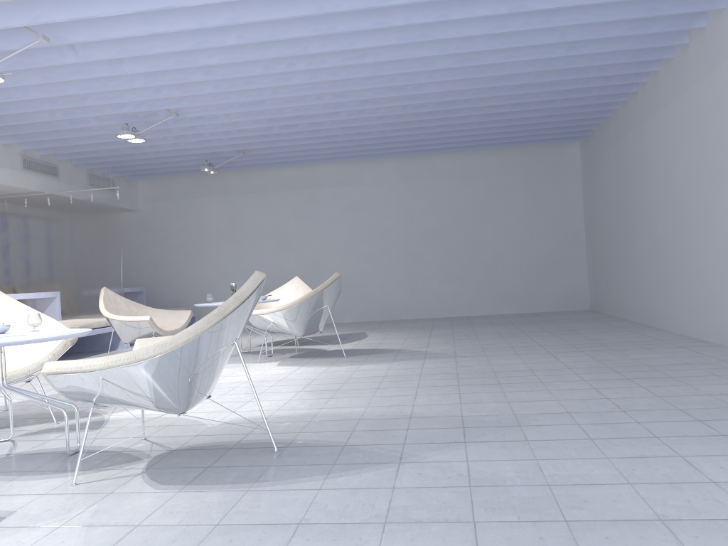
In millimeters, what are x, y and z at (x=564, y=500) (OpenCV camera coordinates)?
(600, 681, 1889)

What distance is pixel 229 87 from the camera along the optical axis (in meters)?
5.68

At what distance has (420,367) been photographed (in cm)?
473

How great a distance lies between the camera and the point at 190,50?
4.66 metres

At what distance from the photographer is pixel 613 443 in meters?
2.45

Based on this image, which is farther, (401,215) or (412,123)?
(401,215)

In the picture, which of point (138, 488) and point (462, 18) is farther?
point (462, 18)

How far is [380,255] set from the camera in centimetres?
983

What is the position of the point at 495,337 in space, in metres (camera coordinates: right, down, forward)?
(1.34, 0.66, 6.45)

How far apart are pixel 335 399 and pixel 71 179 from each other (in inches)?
253

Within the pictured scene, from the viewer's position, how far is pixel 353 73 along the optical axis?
5.54 m

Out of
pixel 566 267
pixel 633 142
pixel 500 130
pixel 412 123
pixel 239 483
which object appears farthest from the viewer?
pixel 566 267

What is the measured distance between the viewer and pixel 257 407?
11.8 ft

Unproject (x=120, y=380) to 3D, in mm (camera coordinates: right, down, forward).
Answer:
(-876, 388, 2269)

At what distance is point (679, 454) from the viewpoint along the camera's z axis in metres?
2.26

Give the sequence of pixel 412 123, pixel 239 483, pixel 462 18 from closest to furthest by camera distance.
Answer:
pixel 239 483
pixel 462 18
pixel 412 123

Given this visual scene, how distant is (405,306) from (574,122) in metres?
3.63

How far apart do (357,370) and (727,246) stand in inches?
115

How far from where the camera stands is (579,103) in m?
6.98

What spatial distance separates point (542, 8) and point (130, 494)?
390cm

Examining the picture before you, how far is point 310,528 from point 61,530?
76 cm

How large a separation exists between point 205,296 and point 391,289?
3024mm
